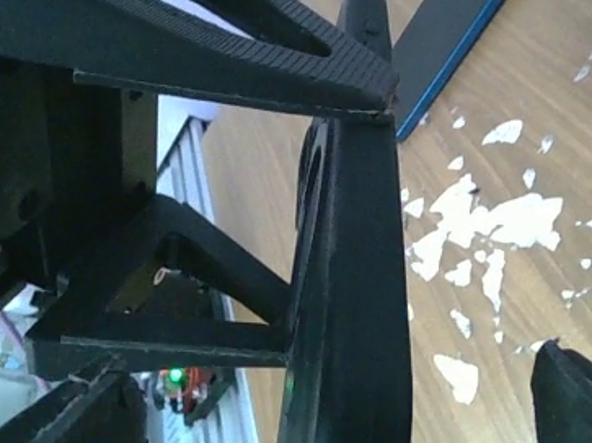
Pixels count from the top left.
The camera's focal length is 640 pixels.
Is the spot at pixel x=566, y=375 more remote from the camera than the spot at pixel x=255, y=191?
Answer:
No
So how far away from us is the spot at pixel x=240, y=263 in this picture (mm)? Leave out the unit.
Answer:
193
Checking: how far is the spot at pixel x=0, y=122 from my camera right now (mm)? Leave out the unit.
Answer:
135
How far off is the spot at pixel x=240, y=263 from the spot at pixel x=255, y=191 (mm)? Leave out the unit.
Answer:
405
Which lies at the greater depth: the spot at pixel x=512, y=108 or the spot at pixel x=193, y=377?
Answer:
spot at pixel x=193, y=377
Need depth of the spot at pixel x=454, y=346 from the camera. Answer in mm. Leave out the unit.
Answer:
326
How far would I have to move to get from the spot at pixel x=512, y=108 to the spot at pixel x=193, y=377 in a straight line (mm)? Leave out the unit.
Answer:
339
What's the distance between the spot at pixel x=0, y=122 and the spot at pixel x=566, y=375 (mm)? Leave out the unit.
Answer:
118
